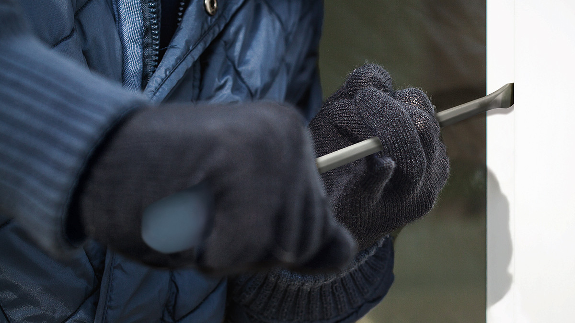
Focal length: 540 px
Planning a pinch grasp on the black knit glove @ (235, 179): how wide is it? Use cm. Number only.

8.0

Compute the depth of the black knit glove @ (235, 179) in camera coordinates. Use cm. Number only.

26.3

